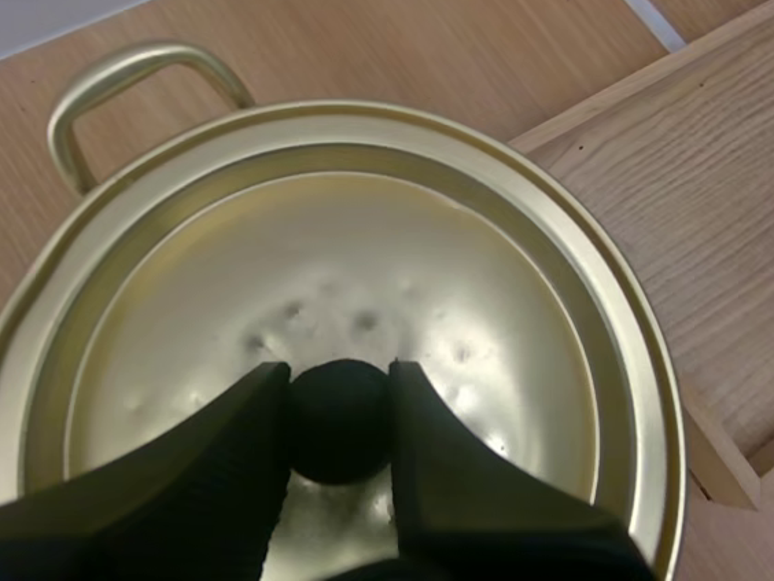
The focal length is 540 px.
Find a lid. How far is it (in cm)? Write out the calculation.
Pixel: (302, 234)
Edges: (13, 296), (666, 351)
Span in pixels = sqrt((666 - 13)^2 + (351 - 296)^2) = 655 px
Physical span: about 16.8 cm
Depth = focal length * physical span / span in pixels = 540 * 16.8 / 655 = 13.9 cm
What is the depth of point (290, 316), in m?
0.137
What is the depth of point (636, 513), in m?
0.133
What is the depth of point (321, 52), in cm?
24.6
